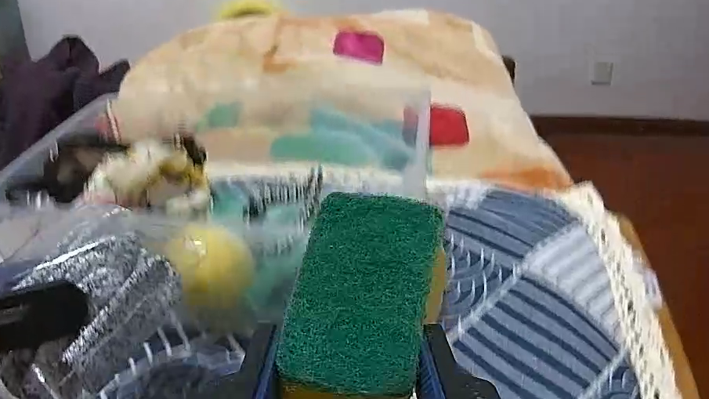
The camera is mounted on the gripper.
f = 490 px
If the green-yellow sponge @ (351,334) were picked up and set down at the yellow pompom @ (211,259), which way would it have moved across the image: left or right? Answer: left
Is the yellow pompom @ (211,259) closer to the camera or farther from it than the green-yellow sponge @ (351,334)? Answer: farther
Is the measured width of the green-yellow sponge @ (351,334) above 58 mm? Answer: no
